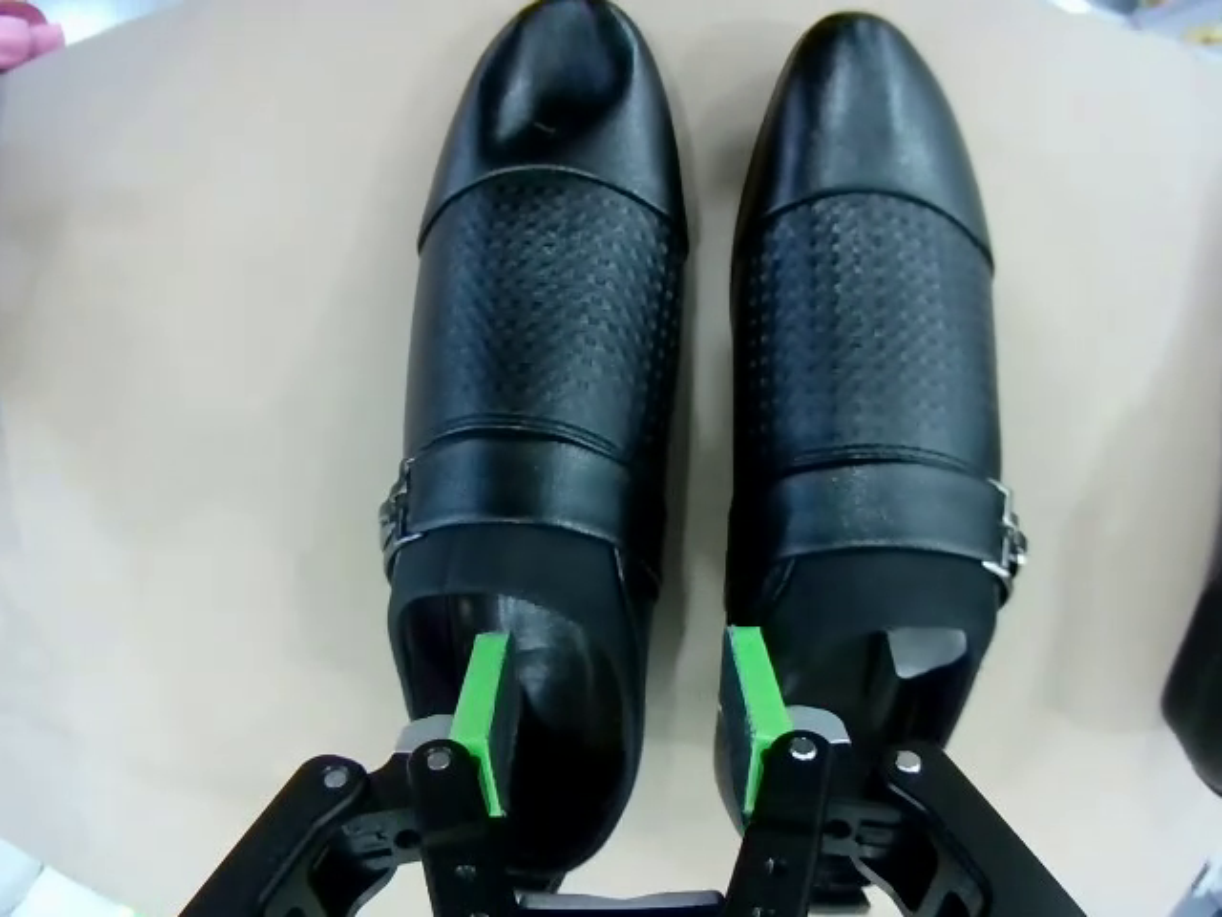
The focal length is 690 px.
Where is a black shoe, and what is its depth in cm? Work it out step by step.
Location: (554, 237)
Endpoints: (408, 428), (664, 452)
Span in pixels = √((664 − 408)² + (452 − 428)²) = 257 px
Real span ≈ 6.7 cm
Depth = focal length × real span / span in pixels = 690 × 6.7 / 257 = 18.0 cm
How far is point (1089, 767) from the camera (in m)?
0.261
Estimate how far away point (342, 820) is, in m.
0.087
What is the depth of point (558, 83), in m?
0.176
